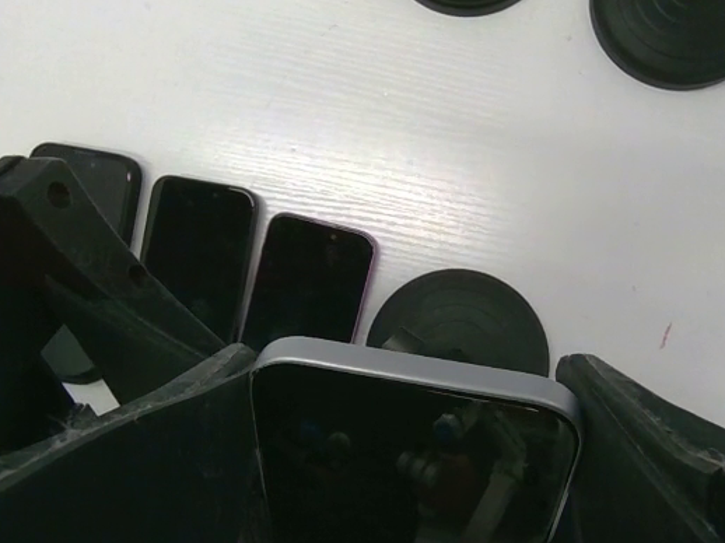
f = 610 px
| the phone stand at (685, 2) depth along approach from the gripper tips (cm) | 27.6 |
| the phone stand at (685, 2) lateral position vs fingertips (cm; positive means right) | +15.8 |
